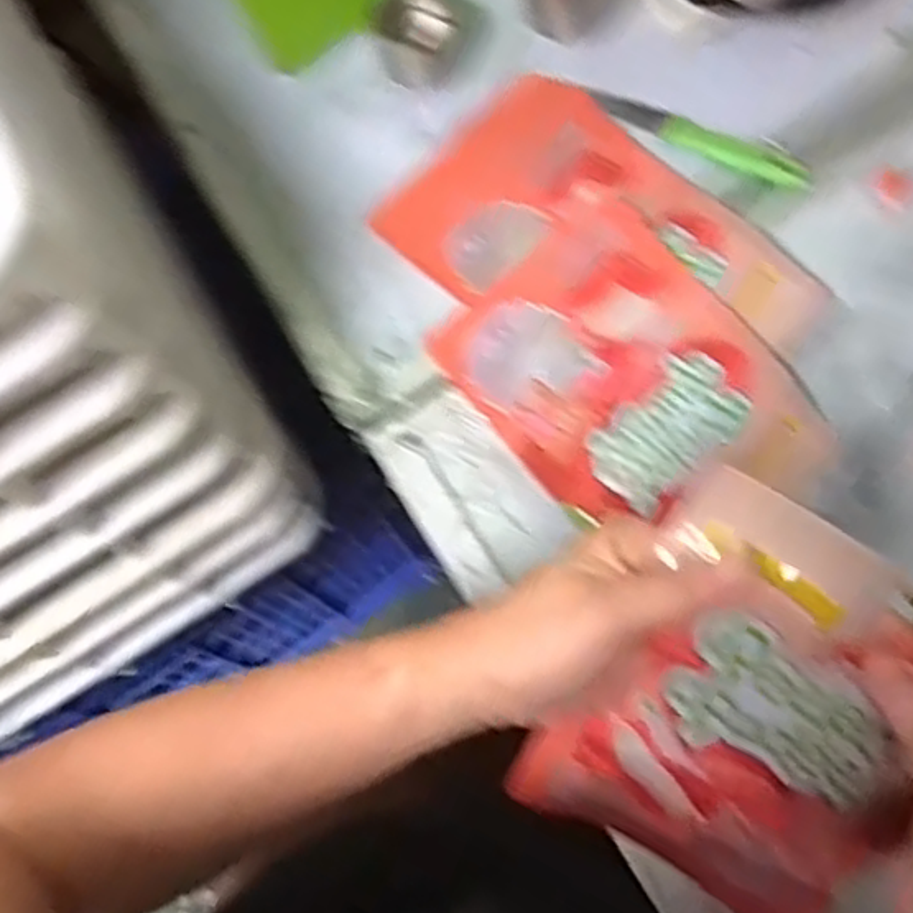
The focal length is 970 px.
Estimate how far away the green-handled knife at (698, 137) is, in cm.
66.2
